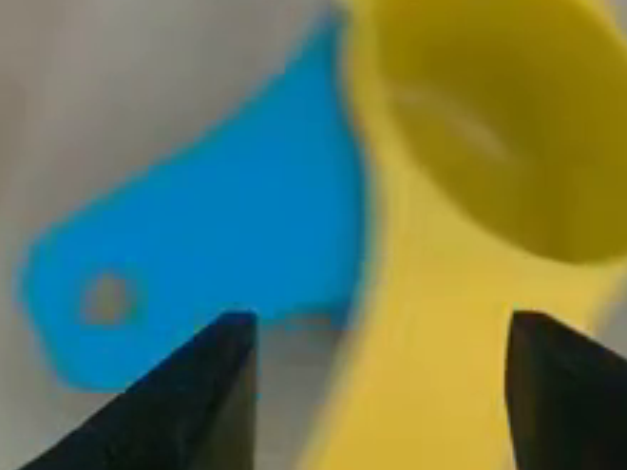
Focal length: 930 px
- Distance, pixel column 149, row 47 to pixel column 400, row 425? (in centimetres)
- Just about 12.3 cm.
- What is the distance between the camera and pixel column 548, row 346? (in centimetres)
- I'd say 9.6 cm.
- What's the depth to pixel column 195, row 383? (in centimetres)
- Depth: 8.5 cm.
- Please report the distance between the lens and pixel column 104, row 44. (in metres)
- 0.222 m, roughly.
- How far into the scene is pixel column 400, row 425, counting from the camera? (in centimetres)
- 14.9 cm, roughly.
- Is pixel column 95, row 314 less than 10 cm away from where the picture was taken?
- no
